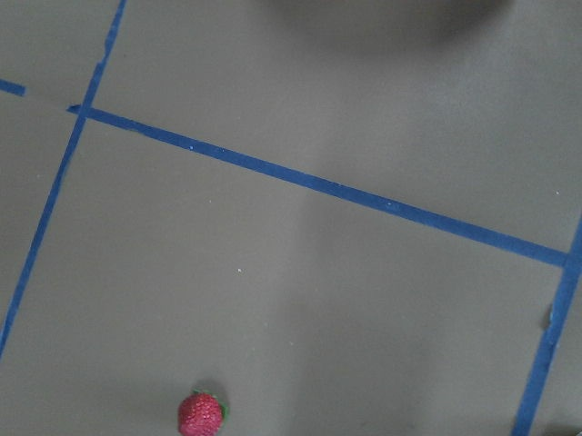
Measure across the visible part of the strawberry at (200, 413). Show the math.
Real size ≈ 3.6 cm
Opposite edges: (178, 413), (226, 413)
Apparent size = 226 − 178 = 48 px
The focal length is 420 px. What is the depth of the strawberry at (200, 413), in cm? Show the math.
Depth = focal length × real size / apparent size = 420 × 3.6 / 48 = 31.5 cm
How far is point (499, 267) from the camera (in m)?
0.279
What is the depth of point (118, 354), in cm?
33.6
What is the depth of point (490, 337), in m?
0.276
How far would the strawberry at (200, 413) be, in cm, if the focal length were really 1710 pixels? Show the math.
Depth = focal length × real size / apparent size = 1710 × 3.6 / 48 = 128.2 cm
